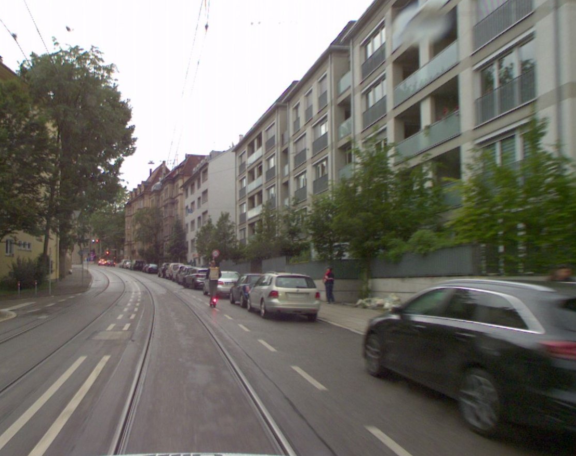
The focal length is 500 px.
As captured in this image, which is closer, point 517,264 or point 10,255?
point 517,264

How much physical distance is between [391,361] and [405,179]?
66.6 feet

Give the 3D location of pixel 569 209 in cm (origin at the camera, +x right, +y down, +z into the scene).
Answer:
(714, -41, 1549)

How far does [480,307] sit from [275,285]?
10.3 meters

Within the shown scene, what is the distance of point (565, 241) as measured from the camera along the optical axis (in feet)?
51.0

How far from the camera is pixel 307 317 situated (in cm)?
1660

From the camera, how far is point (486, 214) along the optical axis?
53.8 feet

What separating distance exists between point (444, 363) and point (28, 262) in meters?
39.7

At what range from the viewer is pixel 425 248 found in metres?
17.7

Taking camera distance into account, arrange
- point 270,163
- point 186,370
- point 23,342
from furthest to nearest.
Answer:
point 270,163 → point 23,342 → point 186,370

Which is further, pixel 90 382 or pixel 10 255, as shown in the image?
pixel 10 255

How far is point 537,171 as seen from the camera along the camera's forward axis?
1615 centimetres

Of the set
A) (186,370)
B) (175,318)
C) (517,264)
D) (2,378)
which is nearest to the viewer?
(2,378)

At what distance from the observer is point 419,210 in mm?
21163

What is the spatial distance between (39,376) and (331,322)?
1028cm

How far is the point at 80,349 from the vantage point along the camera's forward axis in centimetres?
867

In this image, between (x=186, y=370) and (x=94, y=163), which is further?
(x=94, y=163)

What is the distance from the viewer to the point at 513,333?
5.06 metres

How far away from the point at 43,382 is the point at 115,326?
6.57 meters

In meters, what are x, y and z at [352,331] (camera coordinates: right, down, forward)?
(1.50, 2.64, 13.43)

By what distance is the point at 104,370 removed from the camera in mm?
6982

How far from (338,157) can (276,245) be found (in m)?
6.78

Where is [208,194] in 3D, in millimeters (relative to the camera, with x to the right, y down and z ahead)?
(-11033, -4412, 66262)
